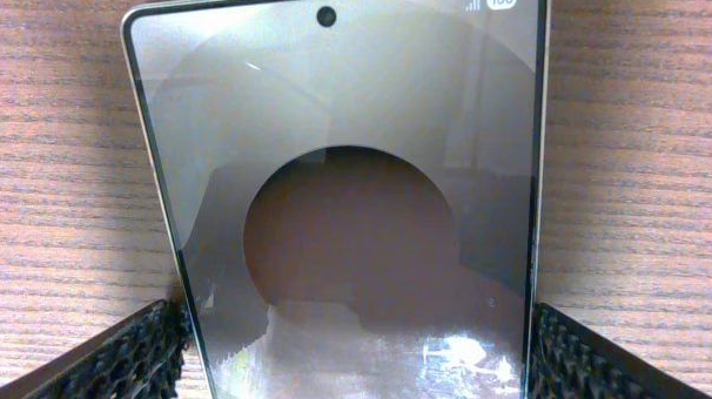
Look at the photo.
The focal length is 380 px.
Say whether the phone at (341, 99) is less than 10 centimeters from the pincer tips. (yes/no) yes
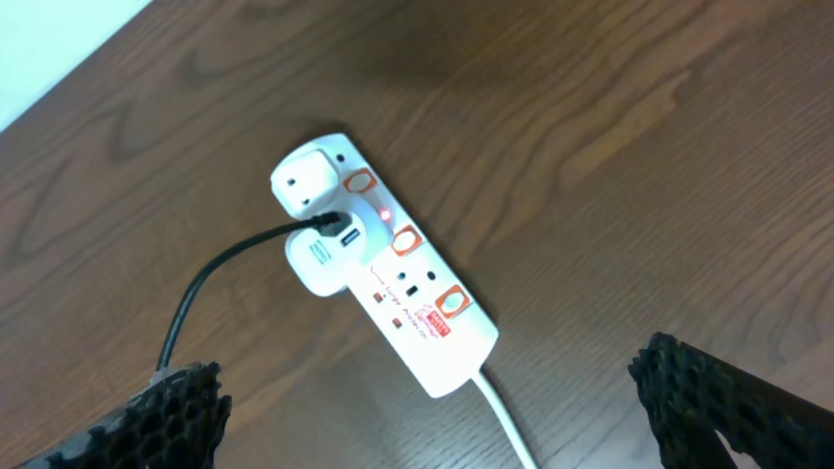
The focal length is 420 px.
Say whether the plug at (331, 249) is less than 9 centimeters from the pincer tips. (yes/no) no
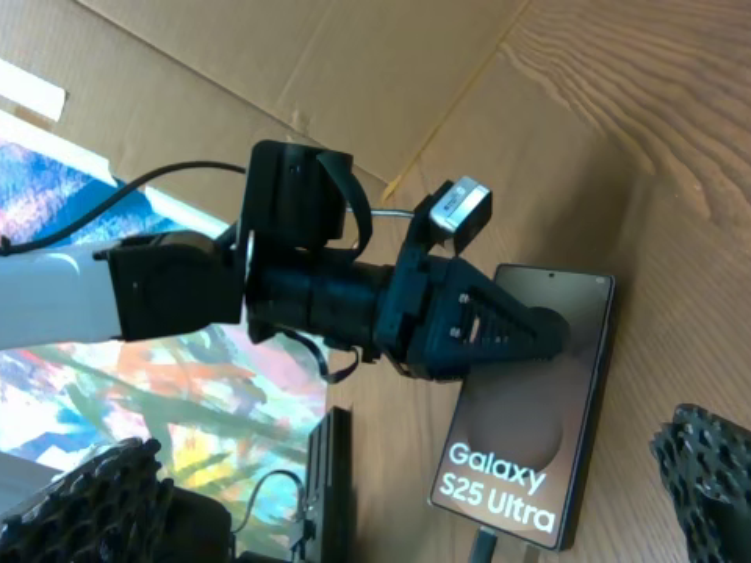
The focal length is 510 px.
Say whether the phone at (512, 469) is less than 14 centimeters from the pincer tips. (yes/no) no
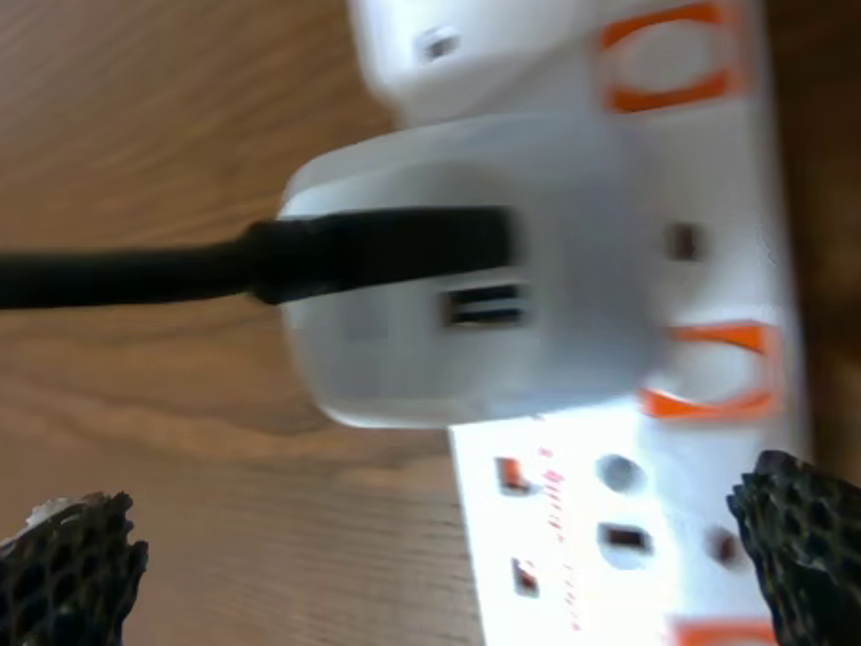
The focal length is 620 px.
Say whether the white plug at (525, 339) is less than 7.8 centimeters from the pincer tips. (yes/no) yes
